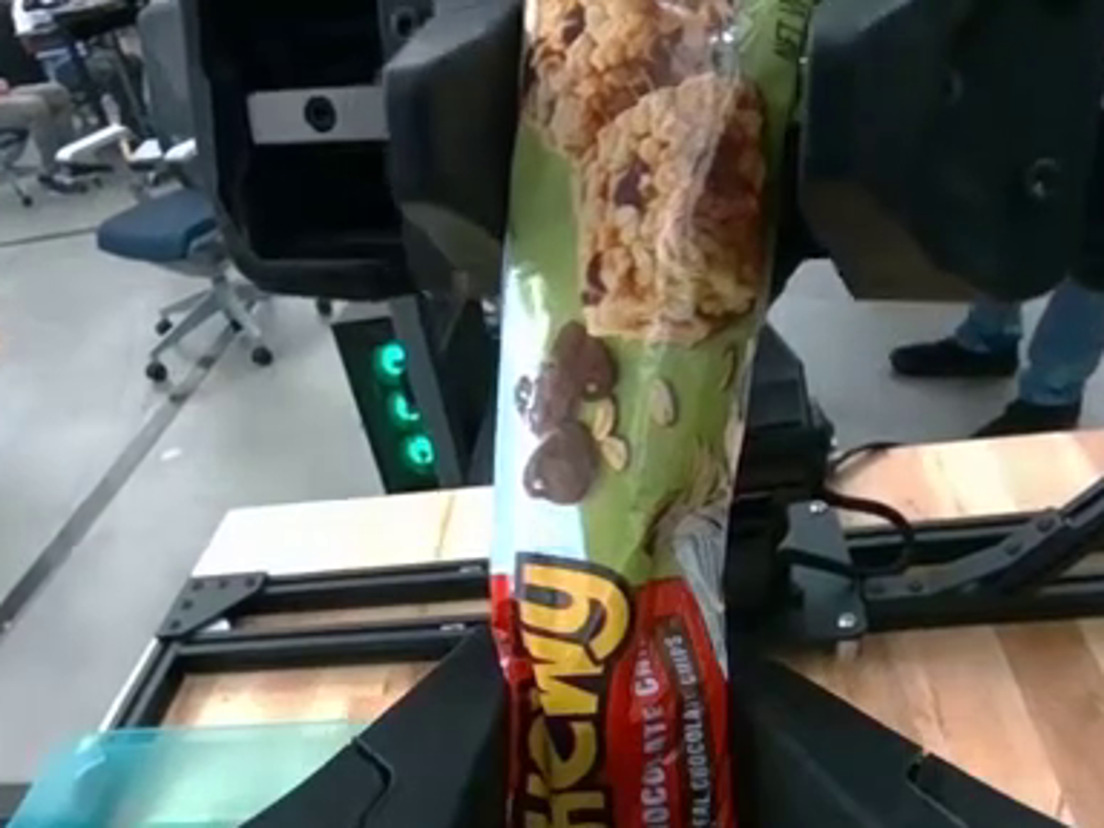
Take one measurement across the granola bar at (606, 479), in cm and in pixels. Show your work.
Physical span ~ 2.3 cm
Edges: (497, 472), (735, 489)
Apparent span = sqrt((735 - 497)**2 + (489 - 472)**2) = 239 px
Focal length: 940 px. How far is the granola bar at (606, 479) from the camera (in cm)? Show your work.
Depth = focal length * physical span / apparent span = 940 * 2.3 / 239 = 9.0 cm
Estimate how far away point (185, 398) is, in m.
3.096
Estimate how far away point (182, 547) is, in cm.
236.0
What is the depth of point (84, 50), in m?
4.646
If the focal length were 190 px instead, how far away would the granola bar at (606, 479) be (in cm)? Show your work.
Depth = focal length * physical span / apparent span = 190 * 2.3 / 239 = 1.8 cm
